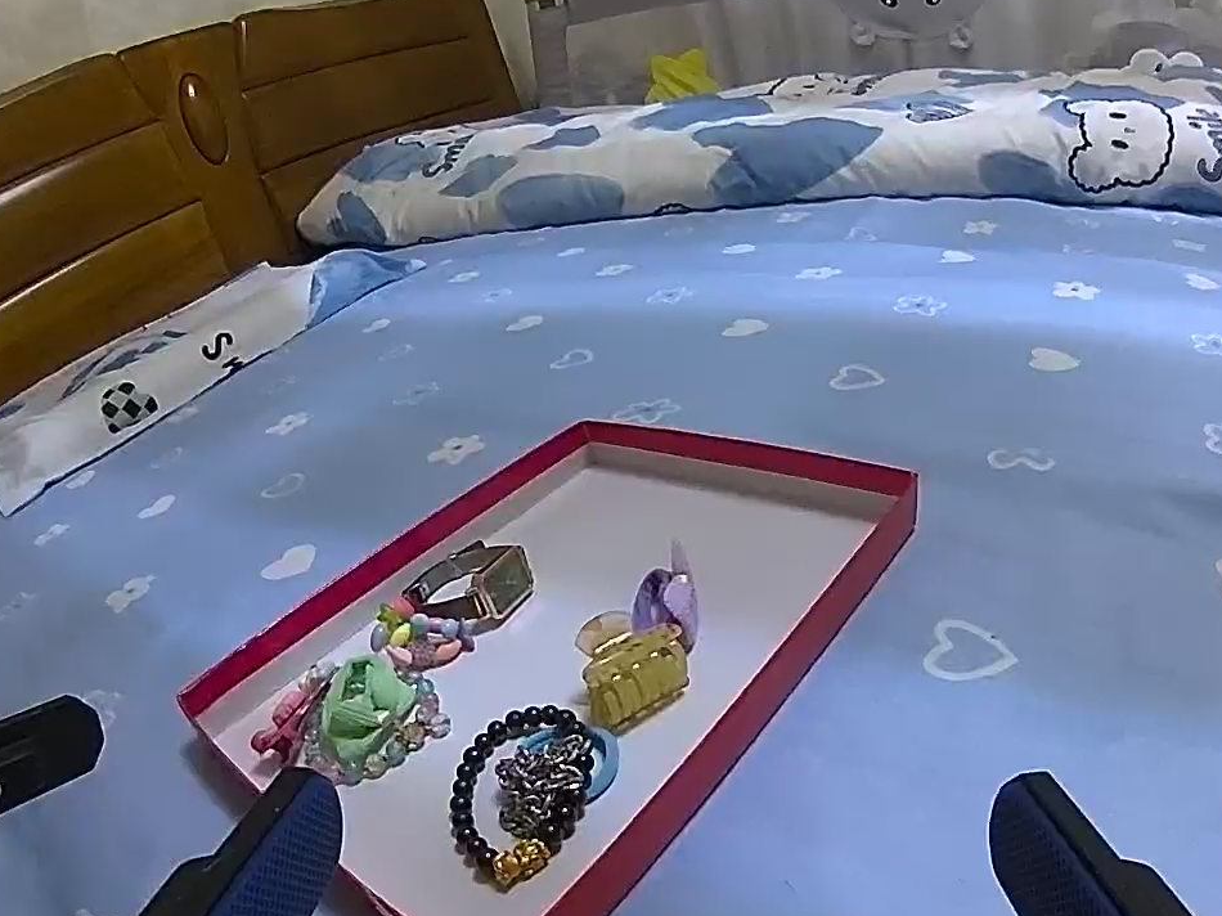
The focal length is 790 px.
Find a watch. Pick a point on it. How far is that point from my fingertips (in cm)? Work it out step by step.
Where the fingertips would meet: pixel (667, 762), depth ≈ 12.9 cm
Watch: pixel (503, 584), depth ≈ 35.7 cm
Ahead = object depth − fingertip depth = 35.7 − 12.9 = 22.8 cm
Right of the fingertips ≈ -7.3 cm
Down from the fingertips ≈ -1.8 cm
Distance = √(ahead² + right² + down²) = √(22.8² + (-7.3)² + (-1.8)²) = 24.0 cm
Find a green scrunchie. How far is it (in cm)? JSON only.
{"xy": [368, 700], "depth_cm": 29.9}
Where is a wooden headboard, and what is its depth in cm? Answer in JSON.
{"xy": [3, 277], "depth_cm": 87.1}
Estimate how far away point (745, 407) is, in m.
0.504
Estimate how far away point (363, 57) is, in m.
1.364
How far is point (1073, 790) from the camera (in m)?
0.220
